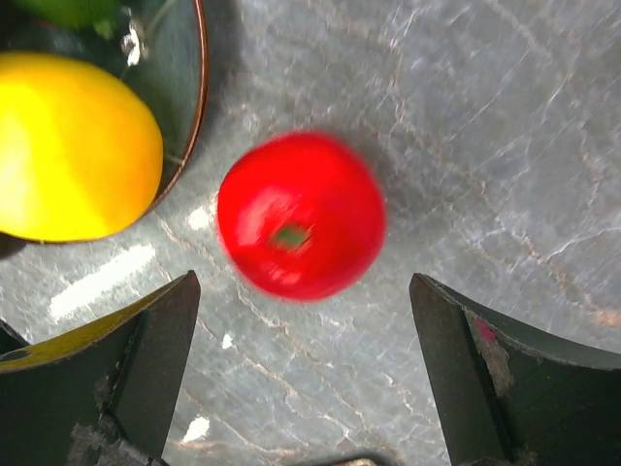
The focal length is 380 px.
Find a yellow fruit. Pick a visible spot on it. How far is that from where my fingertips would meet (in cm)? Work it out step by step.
Where the fingertips would meet: at (303, 286), depth ≈ 14.9 cm
Yellow fruit: at (82, 146), depth ≈ 13.5 cm
Forward = object depth − fingertip depth = 13.5 − 14.9 = -1.4 cm
Right of the fingertips ≈ -7.9 cm
Down from the fingertips ≈ -5.2 cm
Distance = √(forward² + right² + down²) = √((-1.4)² + (-7.9)² + (-5.2)²) = 9.6 cm
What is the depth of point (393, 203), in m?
0.209
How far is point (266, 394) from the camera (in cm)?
28.8
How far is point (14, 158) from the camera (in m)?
0.126
